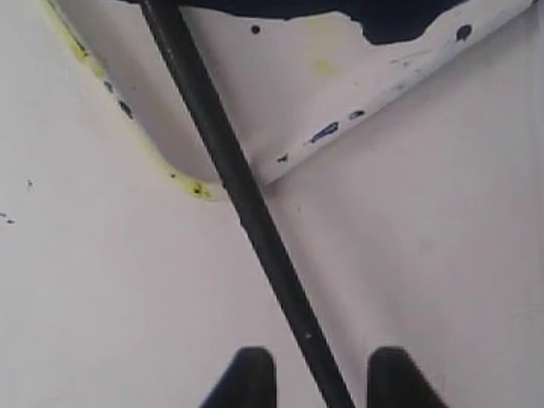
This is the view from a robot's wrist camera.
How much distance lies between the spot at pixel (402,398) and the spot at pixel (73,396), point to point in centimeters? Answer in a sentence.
My estimate is 22.3 cm.
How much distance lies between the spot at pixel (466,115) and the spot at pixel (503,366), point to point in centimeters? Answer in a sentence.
My estimate is 10.5 cm.
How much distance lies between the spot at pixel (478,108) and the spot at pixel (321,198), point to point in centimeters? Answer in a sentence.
My estimate is 7.6 cm.
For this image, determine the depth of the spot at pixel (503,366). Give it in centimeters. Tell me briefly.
Close to 30.3 cm.
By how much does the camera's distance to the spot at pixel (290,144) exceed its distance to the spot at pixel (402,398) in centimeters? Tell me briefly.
About 19.6 cm.
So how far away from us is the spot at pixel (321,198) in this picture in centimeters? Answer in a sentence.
The camera is 29.8 cm from the spot at pixel (321,198).
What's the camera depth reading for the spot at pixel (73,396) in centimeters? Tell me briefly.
About 29.0 cm from the camera.
